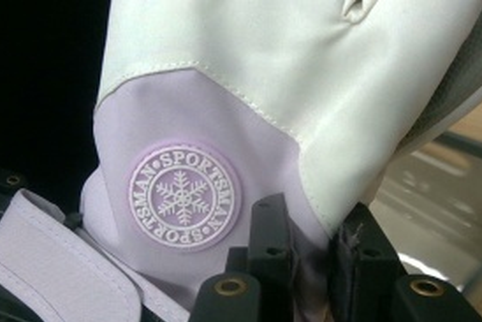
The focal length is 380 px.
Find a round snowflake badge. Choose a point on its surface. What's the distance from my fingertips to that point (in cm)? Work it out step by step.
Where the fingertips would meet: at (298, 233), depth ≈ 11.2 cm
Round snowflake badge: at (182, 197), depth ≈ 9.5 cm
Ahead = object depth - fingertip depth = 9.5 - 11.2 = -1.7 cm
Right of the fingertips ≈ -3.0 cm
Down from the fingertips ≈ -1.0 cm
Distance = √(ahead² + right² + down²) = √((-1.7)² + (-3.0)² + (-1.0)²) = 3.6 cm
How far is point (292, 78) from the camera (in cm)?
8.7
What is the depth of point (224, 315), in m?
0.061
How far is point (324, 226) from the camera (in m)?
0.093
